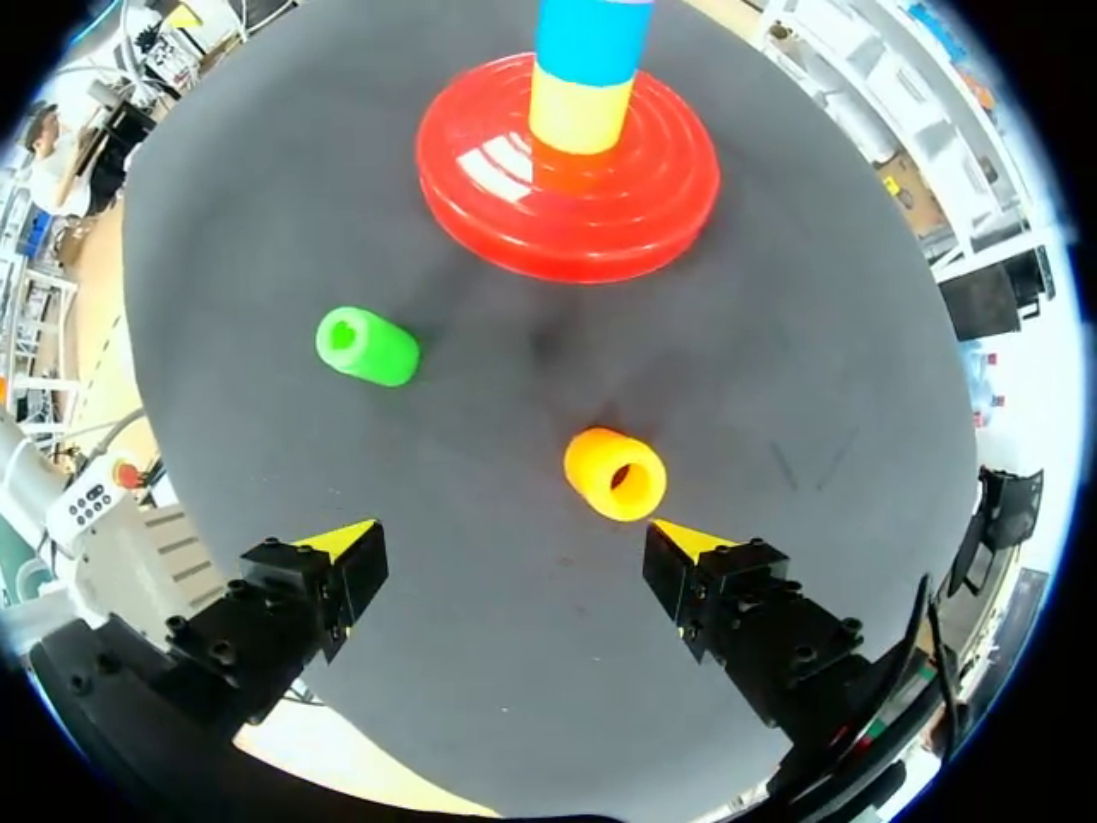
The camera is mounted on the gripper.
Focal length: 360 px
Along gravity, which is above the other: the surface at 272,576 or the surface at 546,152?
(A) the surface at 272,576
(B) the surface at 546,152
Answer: A
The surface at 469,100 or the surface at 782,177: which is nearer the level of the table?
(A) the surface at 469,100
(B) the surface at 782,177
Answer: B
